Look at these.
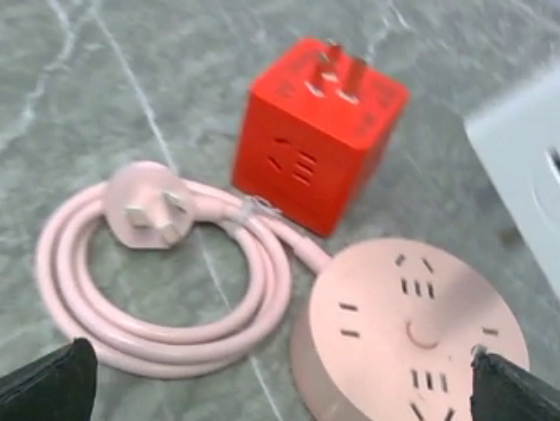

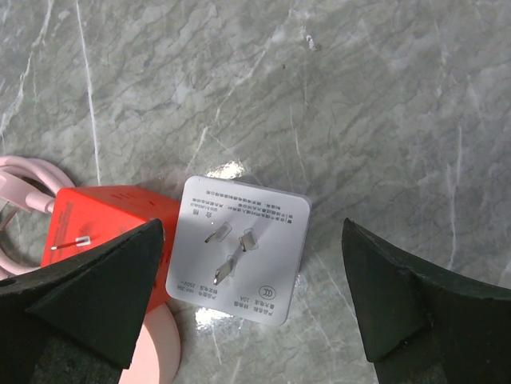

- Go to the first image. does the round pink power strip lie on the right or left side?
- Right.
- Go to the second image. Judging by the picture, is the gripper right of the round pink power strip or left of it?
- Right.
